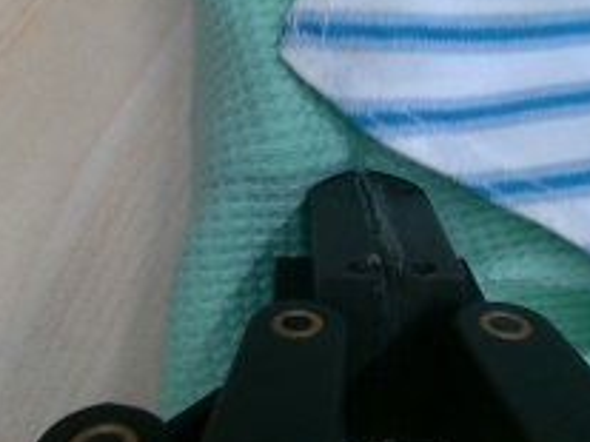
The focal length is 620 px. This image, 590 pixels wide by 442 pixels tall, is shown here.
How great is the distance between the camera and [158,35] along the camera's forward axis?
0.13m

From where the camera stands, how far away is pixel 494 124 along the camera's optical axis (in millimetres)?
101

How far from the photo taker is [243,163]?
0.313 ft

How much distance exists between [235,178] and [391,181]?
25 millimetres

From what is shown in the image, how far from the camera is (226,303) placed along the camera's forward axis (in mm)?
93

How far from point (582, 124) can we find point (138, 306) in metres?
0.09

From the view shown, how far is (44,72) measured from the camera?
0.409 ft

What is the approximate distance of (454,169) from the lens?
97 mm

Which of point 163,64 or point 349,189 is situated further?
point 163,64

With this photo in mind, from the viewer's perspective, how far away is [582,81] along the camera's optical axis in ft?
0.35

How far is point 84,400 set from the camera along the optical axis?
112mm

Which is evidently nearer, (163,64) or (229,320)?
(229,320)

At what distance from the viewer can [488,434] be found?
0.06m

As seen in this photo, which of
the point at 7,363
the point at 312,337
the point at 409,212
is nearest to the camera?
the point at 312,337

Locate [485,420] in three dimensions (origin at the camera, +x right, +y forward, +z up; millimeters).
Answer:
(19, 64, -20)

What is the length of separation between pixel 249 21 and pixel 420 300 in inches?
2.07

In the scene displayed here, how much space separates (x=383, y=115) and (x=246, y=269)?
3.3 cm

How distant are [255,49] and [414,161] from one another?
3.1 centimetres

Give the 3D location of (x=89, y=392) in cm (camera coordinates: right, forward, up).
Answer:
(-3.6, 11.2, -3.0)

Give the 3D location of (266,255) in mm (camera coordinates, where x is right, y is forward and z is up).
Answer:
(-4, 94, -5)

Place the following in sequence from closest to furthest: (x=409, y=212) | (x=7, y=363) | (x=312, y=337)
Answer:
(x=312, y=337) < (x=409, y=212) < (x=7, y=363)

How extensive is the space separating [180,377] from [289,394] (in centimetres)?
3.7

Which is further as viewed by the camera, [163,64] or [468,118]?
[163,64]
